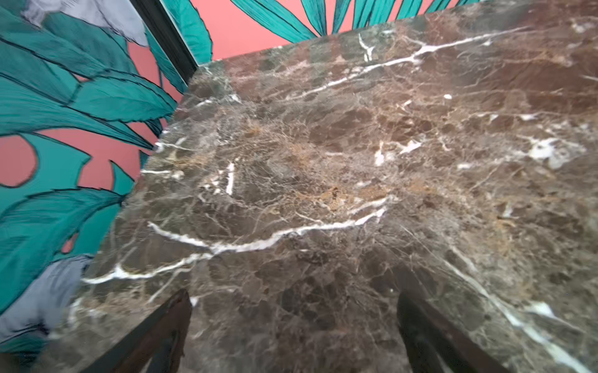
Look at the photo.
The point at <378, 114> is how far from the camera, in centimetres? 22.4 centimetres
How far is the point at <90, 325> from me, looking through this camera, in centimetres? 17.1 centimetres
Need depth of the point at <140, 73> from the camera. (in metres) 0.334 metres
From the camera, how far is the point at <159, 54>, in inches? 14.4 inches
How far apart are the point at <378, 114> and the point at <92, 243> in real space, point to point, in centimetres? 37.2 centimetres
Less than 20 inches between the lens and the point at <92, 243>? yep
